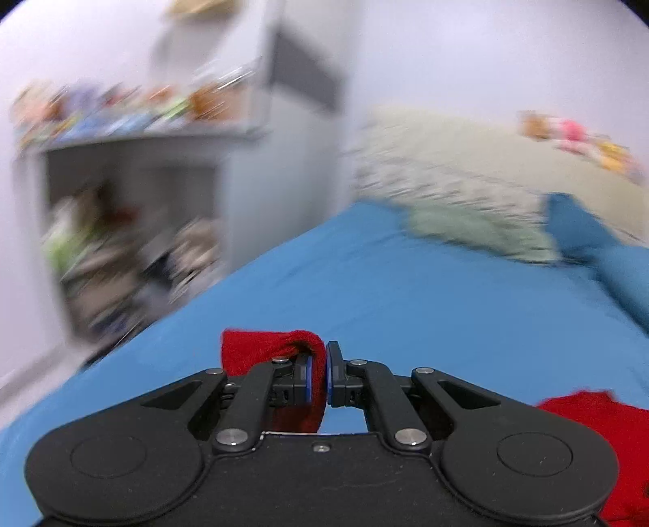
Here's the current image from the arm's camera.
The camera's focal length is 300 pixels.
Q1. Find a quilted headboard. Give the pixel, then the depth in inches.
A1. (x=467, y=162), 49.6 inches

